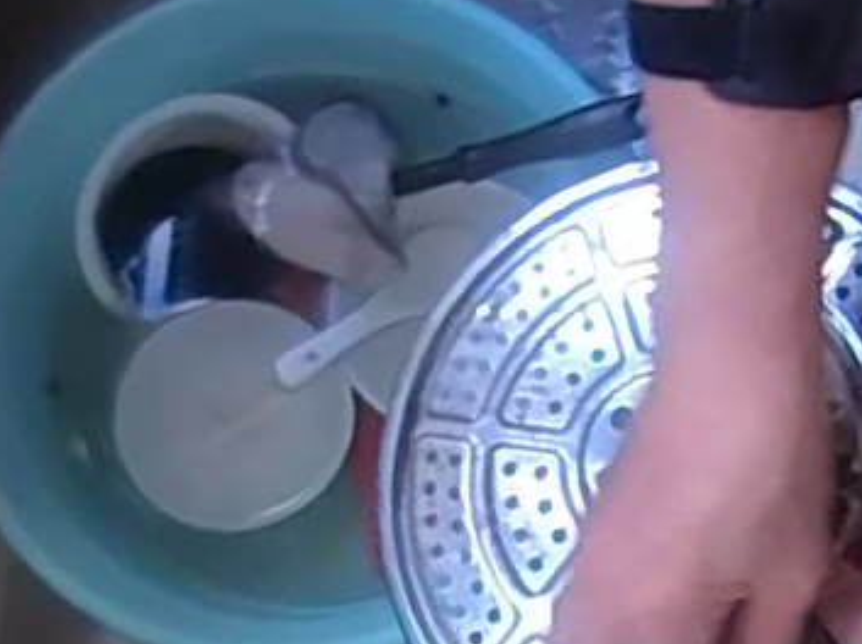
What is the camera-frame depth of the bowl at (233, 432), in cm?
69.2
